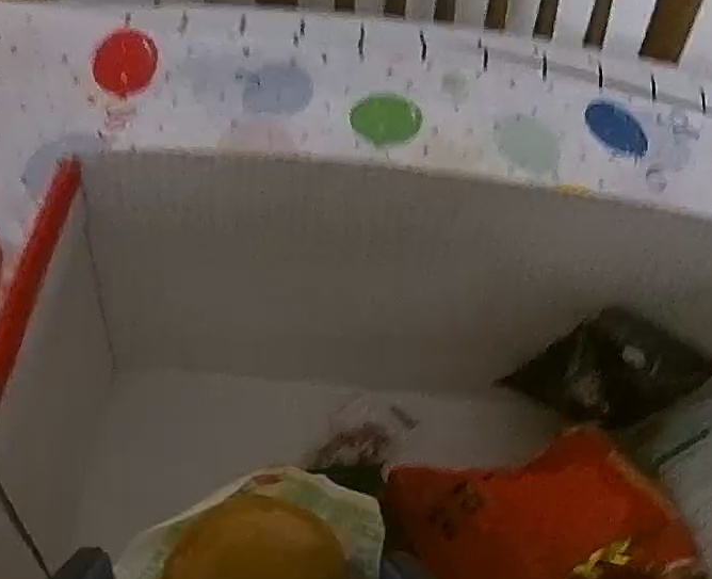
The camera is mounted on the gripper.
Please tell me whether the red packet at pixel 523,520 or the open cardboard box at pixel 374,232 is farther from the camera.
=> The open cardboard box
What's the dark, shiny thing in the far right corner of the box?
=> It looks like a dark, glossy packet with a small pale spot on it.
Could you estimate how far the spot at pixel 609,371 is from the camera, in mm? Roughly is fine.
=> 257 mm
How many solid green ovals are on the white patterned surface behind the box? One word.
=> One
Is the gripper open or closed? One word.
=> Open
